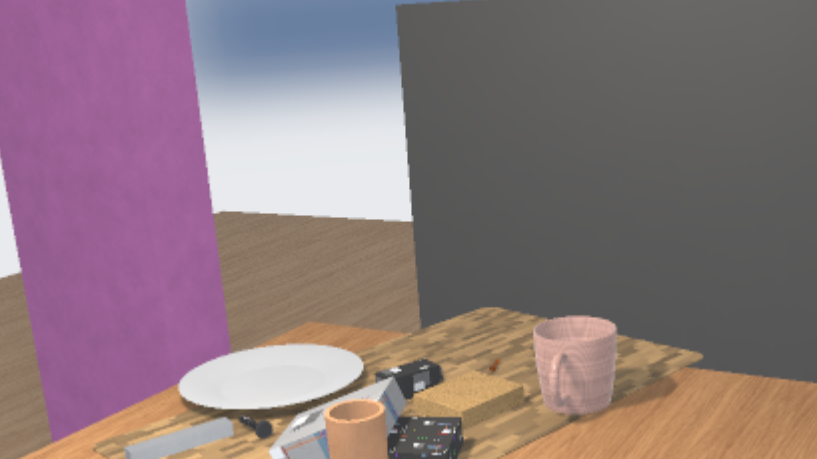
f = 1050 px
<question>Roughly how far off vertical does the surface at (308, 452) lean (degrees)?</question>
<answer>0</answer>
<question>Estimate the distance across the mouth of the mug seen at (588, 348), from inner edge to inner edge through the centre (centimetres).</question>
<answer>9</answer>
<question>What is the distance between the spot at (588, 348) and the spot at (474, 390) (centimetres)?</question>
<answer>14</answer>
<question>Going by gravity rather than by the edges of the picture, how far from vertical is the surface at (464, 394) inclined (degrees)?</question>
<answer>90</answer>
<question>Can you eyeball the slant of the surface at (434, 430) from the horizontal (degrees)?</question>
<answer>0</answer>
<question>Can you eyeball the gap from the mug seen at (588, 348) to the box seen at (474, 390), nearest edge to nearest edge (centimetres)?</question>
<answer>2</answer>
